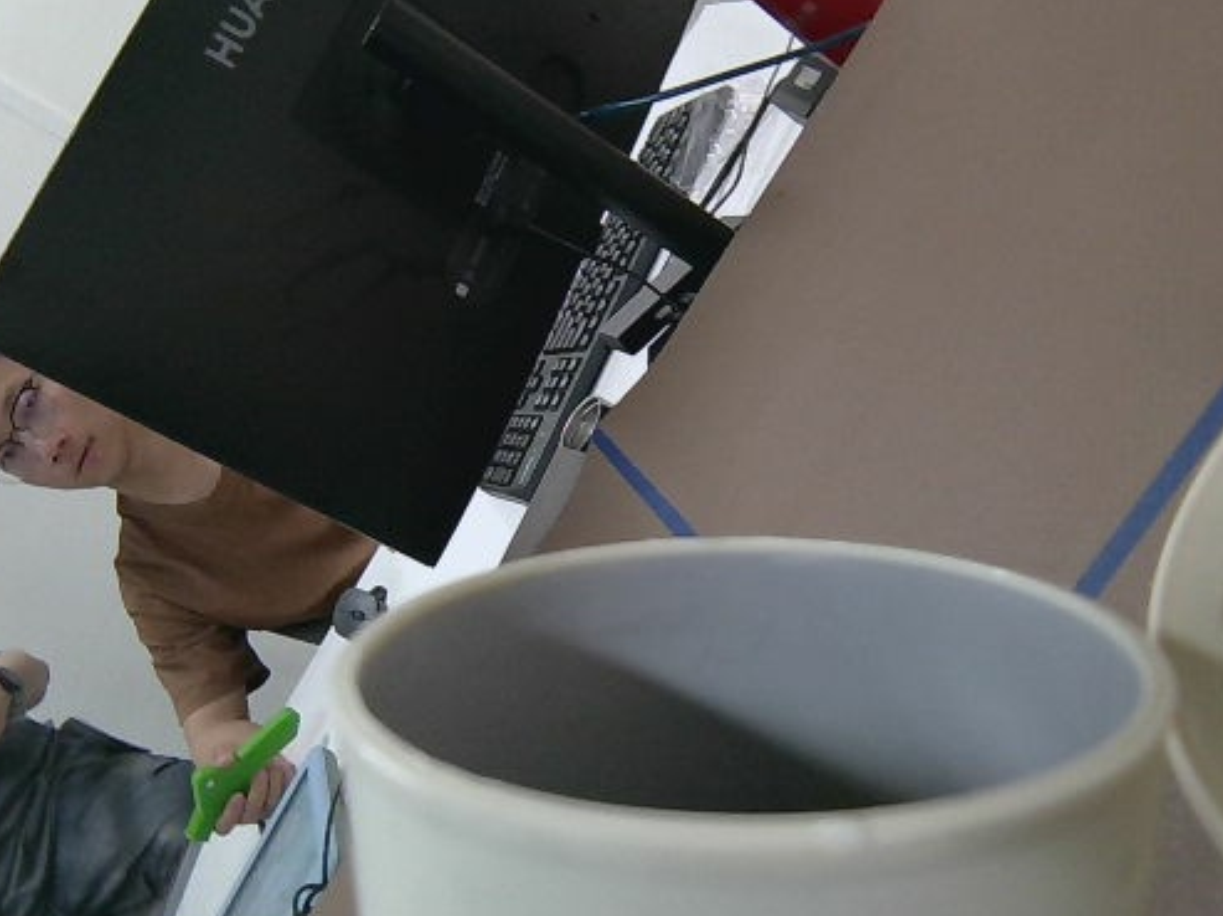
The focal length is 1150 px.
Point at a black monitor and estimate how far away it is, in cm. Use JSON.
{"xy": [261, 259], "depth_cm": 71.5}
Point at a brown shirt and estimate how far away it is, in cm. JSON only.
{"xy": [239, 559], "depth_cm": 157.3}
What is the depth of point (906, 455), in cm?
47.0
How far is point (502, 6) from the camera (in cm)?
78.9
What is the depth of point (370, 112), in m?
0.743
